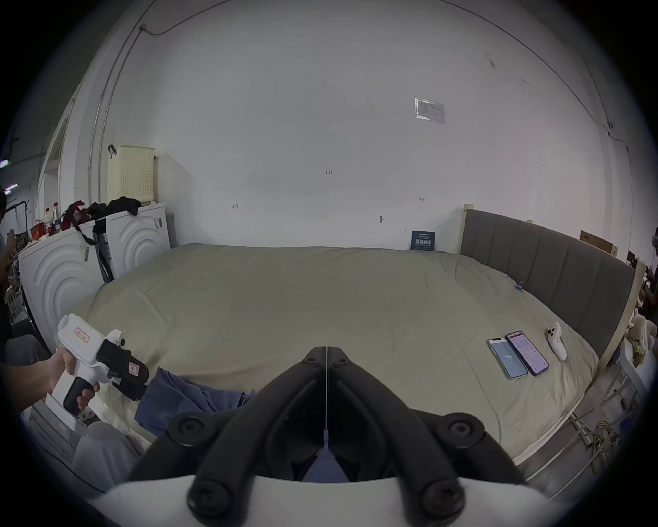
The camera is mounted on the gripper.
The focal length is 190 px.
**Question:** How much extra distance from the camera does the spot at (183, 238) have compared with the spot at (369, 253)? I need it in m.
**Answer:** About 0.232 m.

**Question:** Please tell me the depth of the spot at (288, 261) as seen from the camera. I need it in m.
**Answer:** The spot at (288, 261) sits about 0.920 m away.

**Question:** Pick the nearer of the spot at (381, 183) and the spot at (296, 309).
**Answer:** The spot at (296, 309).

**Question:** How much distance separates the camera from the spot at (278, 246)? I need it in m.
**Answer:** I'd estimate 1.280 m.

